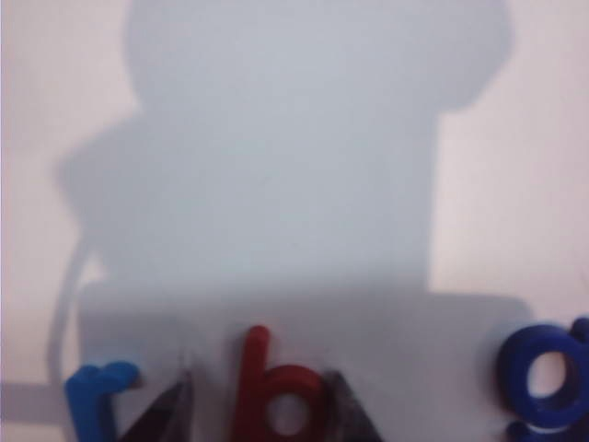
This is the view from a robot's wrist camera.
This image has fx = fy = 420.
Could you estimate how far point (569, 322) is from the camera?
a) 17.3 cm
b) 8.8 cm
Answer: b) 8.8 cm
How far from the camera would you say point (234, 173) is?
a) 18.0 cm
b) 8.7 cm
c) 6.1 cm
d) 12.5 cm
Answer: b) 8.7 cm
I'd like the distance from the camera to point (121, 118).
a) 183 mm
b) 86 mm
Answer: b) 86 mm
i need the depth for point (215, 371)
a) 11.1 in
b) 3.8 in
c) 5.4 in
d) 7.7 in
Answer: b) 3.8 in
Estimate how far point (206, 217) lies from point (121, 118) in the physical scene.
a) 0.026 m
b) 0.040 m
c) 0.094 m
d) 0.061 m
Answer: a) 0.026 m
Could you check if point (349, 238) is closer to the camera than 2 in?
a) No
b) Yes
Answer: a) No
